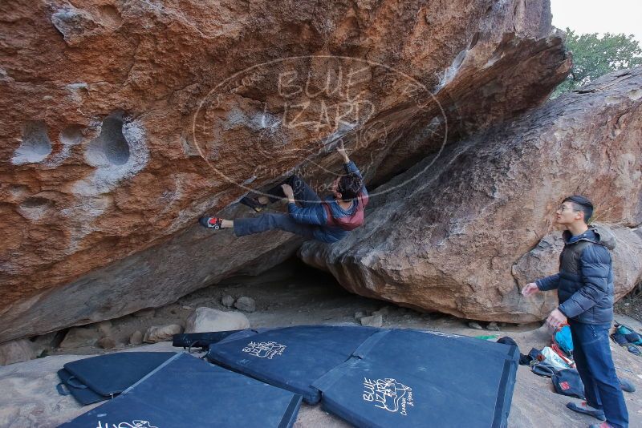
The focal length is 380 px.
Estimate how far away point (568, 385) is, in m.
2.844
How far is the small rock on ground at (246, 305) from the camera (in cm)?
557.0
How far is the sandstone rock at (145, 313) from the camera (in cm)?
490.6
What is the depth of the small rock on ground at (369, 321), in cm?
442.2
